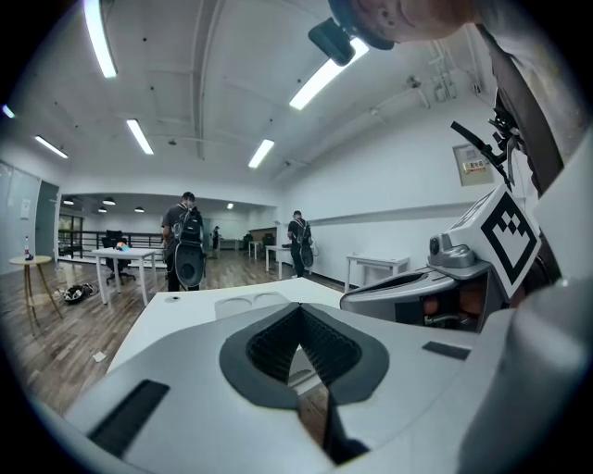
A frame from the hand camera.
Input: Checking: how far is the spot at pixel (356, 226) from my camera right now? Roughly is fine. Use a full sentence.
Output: Relative to the camera, the spot at pixel (356, 226) sits at a depth of 254 cm.
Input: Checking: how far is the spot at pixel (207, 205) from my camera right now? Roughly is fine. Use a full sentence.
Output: Relative to the camera, the spot at pixel (207, 205) sits at a depth of 508 cm.
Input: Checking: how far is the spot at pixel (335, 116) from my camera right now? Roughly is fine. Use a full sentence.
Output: Relative to the camera, the spot at pixel (335, 116) sits at a depth of 211 cm.
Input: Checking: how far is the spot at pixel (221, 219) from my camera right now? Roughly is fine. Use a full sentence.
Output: Relative to the camera, the spot at pixel (221, 219) sits at a depth of 544 cm.
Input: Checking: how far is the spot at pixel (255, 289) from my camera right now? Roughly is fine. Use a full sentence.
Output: Relative to the camera, the spot at pixel (255, 289) sits at a depth of 65 cm.
